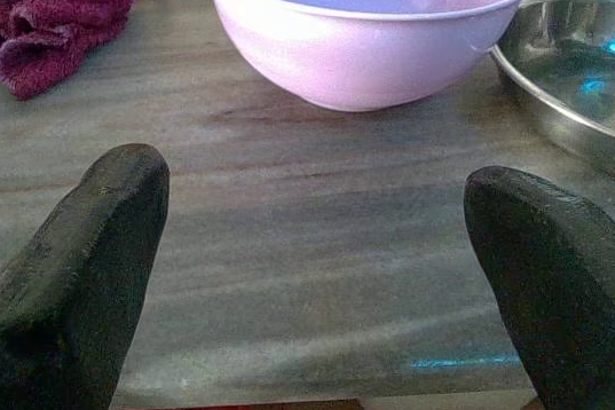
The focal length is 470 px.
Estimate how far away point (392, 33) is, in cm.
15.9
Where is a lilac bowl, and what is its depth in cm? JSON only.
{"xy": [356, 37], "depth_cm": 16.1}
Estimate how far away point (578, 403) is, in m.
0.07
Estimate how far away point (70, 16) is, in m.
0.24
